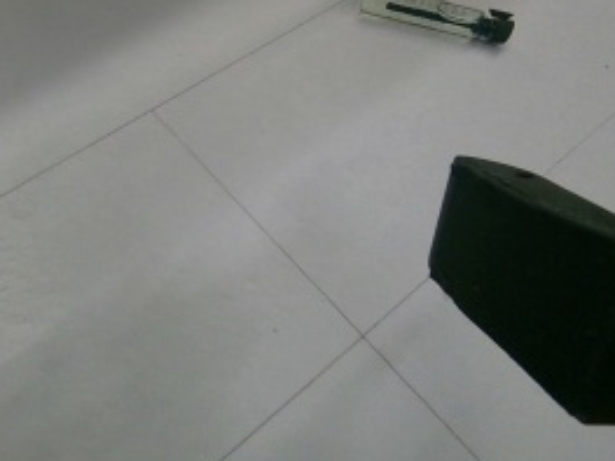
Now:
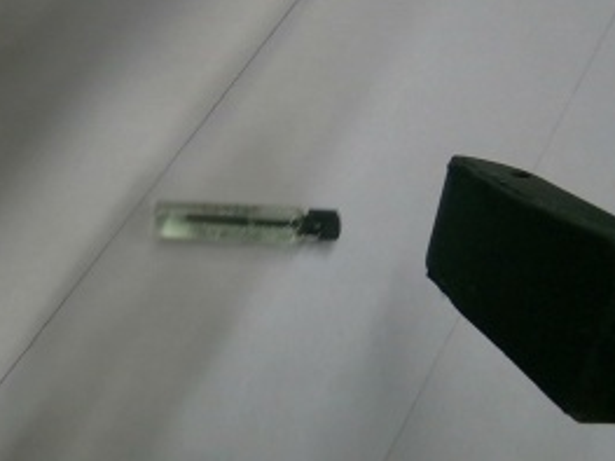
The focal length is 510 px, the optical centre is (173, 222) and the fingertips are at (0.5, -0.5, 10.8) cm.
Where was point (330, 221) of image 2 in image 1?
[507, 24]
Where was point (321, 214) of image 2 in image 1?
[498, 18]
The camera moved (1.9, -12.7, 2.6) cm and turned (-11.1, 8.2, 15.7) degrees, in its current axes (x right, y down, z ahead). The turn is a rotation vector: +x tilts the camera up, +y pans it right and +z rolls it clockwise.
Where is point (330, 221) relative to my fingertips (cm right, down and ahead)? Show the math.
Match in image 1: (507, 24)
Lens distortion: small
With the camera's turn undone = (507, 24) rotated by (11.1, -8.2, -15.7) degrees = (363, -159)
Disparity in y = -159 - 221 = -380 px
Pixels from centre = -159 - 222 = -381 px
Depth = (focal length · move down - pixels from centre · move ahead) / disparity = (510 · (-12.7) - (-381) · 2.6) / (-380) = (-6477 - (-990.6)) / (-380) = -5486.4 / (-380) = 14.4 cm
Right of the camera = (x - centre x) · depth / focal length = (330 - 173) · 14.4 / 510 = 4.4 cm
Down from the camera = (y - centre y) · depth / focal length = (221 - 222) · 14.4 / 510 = 0.0 cm
Offset = (right, down, depth) - fingertips = (4.4, 0.0, 14.4) - (0.5, -0.5, 10.8) = (3.9, 0.5, 3.6) cm
Would the fingertips close on that exact spot? no
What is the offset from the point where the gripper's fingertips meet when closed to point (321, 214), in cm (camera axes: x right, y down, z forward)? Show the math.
Match in image 1: (498, 18)
Lens distortion: small
With the camera's turn undone = (498, 18) rotated by (11.1, -8.2, -15.7) degrees = (353, -164)
Disparity in y = -164 - 214 = -378 px
Pixels from centre = -164 - 222 = -386 px
Depth = (focal length · move down - pixels from centre · move ahead) / disparity = (510 · (-12.7) - (-386) · 2.6) / (-378) = (-6477 - (-1003.6)) / (-378) = -5473.4 / (-378) = 14.5 cm
Right of the camera = (x - centre x) · depth / focal length = (321 - 173) · 14.5 / 510 = 4.2 cm
Down from the camera = (y - centre y) · depth / focal length = (214 - 222) · 14.5 / 510 = -0.2 cm
Offset = (right, down, depth) - fingertips = (4.2, -0.2, 14.5) - (0.5, -0.5, 10.8) = (3.7, 0.3, 3.7) cm
Would the fingertips close on that exact spot? no
